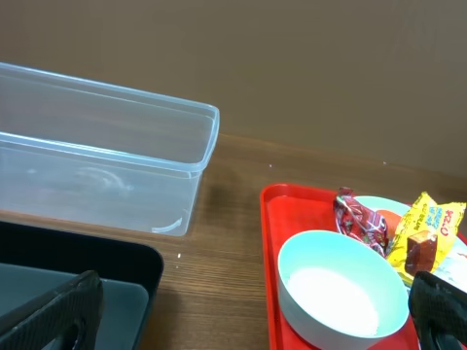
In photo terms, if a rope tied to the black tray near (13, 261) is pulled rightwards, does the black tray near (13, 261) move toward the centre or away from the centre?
toward the centre

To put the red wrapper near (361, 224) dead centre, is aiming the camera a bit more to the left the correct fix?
no

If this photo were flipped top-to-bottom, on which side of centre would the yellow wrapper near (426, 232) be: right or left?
right

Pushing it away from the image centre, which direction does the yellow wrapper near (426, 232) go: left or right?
right

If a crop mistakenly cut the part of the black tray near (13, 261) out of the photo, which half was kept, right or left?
right

